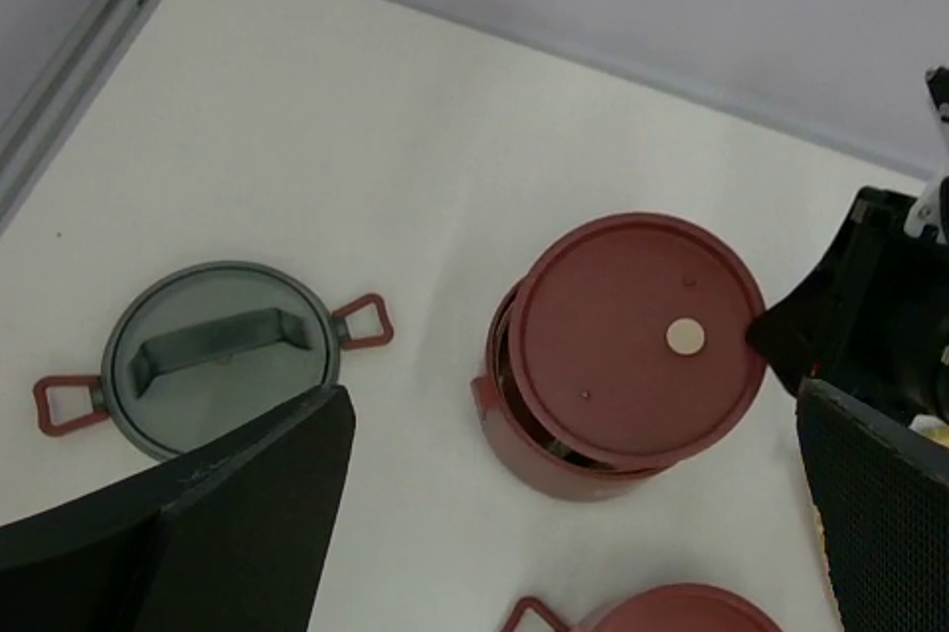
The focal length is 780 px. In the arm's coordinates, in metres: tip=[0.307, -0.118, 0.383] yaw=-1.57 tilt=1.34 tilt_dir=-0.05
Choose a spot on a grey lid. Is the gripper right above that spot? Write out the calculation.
Grey lid: at (226, 340)
Where the gripper would land: (438, 600)
Gap right in the picture ≈ -0.143 m
Gap up in the picture ≈ 0.140 m
Picture right, in the arm's axes = (cos(yaw), sin(yaw)) = (cos(-1.57), sin(-1.57)) = (0.001, -1.000)
Picture up, in the arm's axes = (-sin(yaw), cos(yaw)) = (1.000, 0.001)
Move = gap right * picture right + gap up * picture up = -0.143 * (0.001, -1.000) + 0.140 * (1.000, 0.001) = (0.140, 0.143) m
New position = tip + move = (0.307, -0.118) + (0.140, 0.143) = (0.447, 0.025) m
Distance to move = sqrt(0.140^2 + 0.143^2) = 0.200 m
Lined up (within 0.02 m)? 0.200 >= 0.02, so no
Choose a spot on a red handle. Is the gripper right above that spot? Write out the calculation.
Red handle: at (89, 382)
Where the gripper would land: (438, 600)
Gap right in the picture ≈ -0.227 m
Gap up in the picture ≈ 0.120 m
Picture right, in the arm's axes = (cos(yaw), sin(yaw)) = (cos(-1.57), sin(-1.57)) = (0.001, -1.000)
Picture up, in the arm's axes = (-sin(yaw), cos(yaw)) = (1.000, 0.001)
Move = gap right * picture right + gap up * picture up = -0.227 * (0.001, -1.000) + 0.120 * (1.000, 0.001) = (0.120, 0.227) m
New position = tip + move = (0.307, -0.118) + (0.120, 0.227) = (0.427, 0.109) m
Distance to move = sqrt(0.120^2 + 0.227^2) = 0.257 m
Lined up (within 0.02 m)? 0.257 >= 0.02, so no
